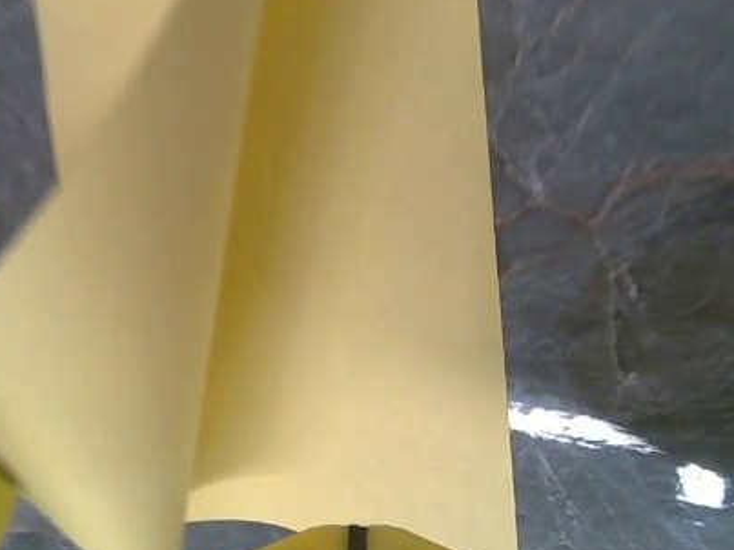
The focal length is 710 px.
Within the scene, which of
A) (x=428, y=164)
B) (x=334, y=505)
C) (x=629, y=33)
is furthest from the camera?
(x=334, y=505)

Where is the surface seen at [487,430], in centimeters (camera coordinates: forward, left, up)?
(11.8, -2.0, -2.6)

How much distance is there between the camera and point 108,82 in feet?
0.494

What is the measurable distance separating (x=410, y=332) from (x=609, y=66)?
0.053 m

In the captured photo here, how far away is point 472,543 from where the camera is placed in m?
0.126

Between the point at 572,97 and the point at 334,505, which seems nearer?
the point at 572,97

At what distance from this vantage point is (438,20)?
0.105m

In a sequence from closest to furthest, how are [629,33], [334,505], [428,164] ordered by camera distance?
[629,33], [428,164], [334,505]

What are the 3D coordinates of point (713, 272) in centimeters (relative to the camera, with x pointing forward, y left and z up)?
(9.2, -4.5, 0.0)

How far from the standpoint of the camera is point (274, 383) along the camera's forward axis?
0.144 metres

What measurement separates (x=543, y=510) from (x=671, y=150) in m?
0.061

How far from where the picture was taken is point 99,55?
0.491 feet

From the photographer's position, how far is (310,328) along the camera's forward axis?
0.442 ft

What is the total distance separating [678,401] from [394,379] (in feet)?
0.157

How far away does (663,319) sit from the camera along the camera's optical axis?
9.7 cm

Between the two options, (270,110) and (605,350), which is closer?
(605,350)

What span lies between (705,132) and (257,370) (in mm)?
93

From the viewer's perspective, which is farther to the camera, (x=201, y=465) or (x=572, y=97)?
(x=201, y=465)

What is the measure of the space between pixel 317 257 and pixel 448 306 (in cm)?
2.7

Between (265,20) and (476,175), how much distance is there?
0.045 m

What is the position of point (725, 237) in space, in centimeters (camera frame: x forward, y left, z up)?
(9.0, -4.5, 0.5)

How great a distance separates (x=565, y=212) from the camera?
10.1cm

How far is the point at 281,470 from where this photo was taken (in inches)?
5.94
